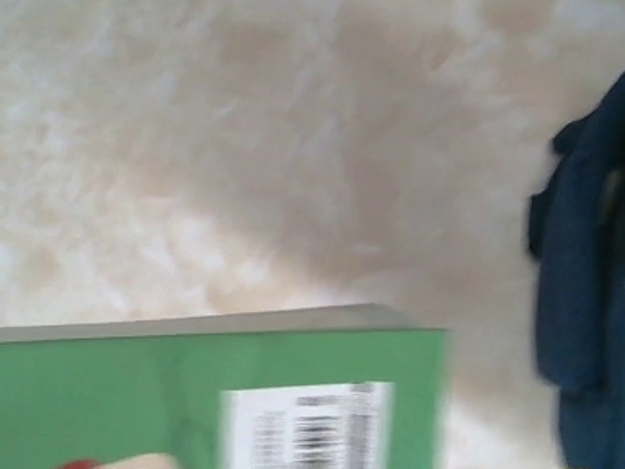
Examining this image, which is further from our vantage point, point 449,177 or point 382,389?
point 449,177

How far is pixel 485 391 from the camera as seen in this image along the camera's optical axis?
0.874 feet

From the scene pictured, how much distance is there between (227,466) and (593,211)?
149mm

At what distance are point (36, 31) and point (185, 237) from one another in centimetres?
19.7

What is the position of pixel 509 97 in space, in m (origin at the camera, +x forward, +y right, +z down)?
(0.290, 0.091, -0.063)

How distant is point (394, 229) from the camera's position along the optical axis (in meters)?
0.301

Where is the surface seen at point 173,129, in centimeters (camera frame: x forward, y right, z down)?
(37.3, -7.7, -5.9)

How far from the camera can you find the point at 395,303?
293 millimetres

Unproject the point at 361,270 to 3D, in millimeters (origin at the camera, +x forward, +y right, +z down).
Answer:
(304, 24, 17)

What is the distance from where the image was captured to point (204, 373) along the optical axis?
0.147 metres

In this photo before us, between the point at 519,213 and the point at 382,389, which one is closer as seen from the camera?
the point at 382,389

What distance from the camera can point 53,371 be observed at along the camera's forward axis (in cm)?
13.7

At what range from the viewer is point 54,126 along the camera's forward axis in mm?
416

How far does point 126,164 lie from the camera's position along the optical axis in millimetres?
383

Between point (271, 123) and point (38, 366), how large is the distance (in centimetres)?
22.8

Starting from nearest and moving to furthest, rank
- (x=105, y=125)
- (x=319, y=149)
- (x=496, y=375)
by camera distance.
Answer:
(x=496, y=375) → (x=319, y=149) → (x=105, y=125)

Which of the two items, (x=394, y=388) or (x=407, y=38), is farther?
(x=407, y=38)

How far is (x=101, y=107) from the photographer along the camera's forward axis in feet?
1.318

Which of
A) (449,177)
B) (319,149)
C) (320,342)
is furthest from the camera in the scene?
(319,149)

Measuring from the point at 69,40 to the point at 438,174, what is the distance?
267mm

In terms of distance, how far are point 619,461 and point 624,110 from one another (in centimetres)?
12.1

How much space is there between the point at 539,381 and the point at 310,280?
0.384 feet

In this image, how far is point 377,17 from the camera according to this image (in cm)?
33.0
